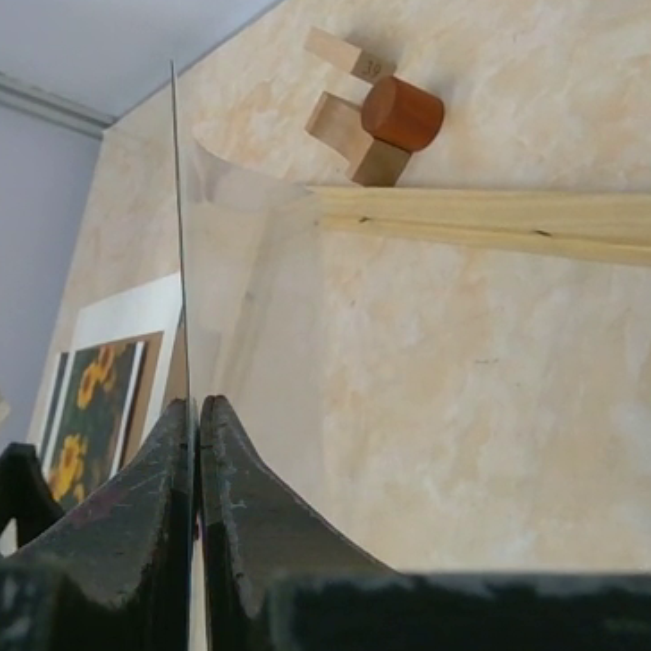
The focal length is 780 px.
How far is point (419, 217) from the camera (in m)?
0.373
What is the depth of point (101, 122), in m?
1.023
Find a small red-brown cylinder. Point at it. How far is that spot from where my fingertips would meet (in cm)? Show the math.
Where the fingertips would meet: pixel (199, 414), depth ≈ 14.9 cm
Small red-brown cylinder: pixel (401, 109), depth ≈ 37.2 cm
Ahead = object depth − fingertip depth = 37.2 − 14.9 = 22.3 cm
Right of the fingertips ≈ 9.1 cm
Down from the fingertips ≈ -11.6 cm
Total distance = √(ahead² + right² + down²) = √(22.3² + 9.1² + (-11.6)²) = 26.7 cm
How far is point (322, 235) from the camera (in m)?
0.450
